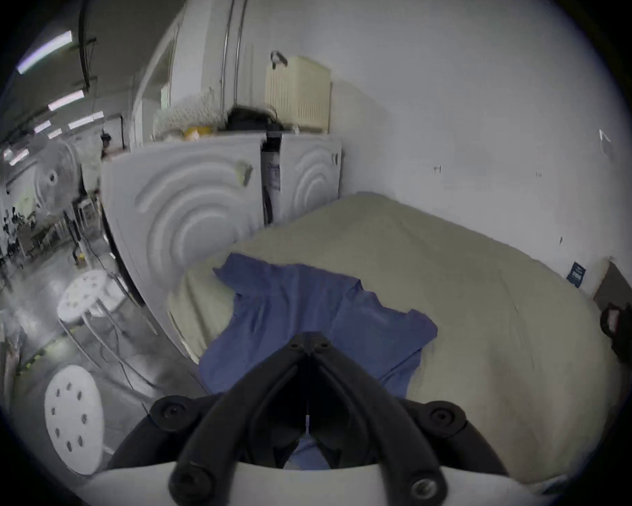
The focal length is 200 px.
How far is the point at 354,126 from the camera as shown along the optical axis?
109.6 centimetres

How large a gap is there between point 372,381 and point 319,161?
3.280 feet

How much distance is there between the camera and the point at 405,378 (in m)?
0.243

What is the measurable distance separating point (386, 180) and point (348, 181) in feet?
0.907

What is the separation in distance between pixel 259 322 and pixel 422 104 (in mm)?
1299

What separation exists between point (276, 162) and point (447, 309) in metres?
0.774

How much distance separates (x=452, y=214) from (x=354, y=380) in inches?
48.53

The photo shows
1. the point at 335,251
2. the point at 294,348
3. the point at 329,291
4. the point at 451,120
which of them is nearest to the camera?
the point at 294,348

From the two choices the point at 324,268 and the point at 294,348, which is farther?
the point at 324,268

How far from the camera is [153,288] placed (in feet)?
1.443

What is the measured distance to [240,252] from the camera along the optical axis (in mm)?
529

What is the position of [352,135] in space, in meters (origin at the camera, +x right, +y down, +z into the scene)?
(0.244, -0.781, 1.138)

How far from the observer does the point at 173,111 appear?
467 millimetres

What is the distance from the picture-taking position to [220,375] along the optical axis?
26.5 centimetres

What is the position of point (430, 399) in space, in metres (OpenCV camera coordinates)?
(0.176, 0.223, 0.209)

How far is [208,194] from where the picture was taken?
522 mm

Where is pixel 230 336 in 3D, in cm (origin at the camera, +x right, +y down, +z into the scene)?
(-15.5, 15.3, 31.4)

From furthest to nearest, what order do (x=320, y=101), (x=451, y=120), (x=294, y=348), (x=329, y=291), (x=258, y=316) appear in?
(x=320, y=101)
(x=451, y=120)
(x=329, y=291)
(x=258, y=316)
(x=294, y=348)

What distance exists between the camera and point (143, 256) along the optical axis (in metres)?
0.397

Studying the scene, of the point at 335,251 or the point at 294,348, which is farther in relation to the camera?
the point at 335,251

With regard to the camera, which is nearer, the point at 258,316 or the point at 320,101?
the point at 258,316

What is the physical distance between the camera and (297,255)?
0.531 m

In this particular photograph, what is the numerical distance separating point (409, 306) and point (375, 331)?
0.113 metres
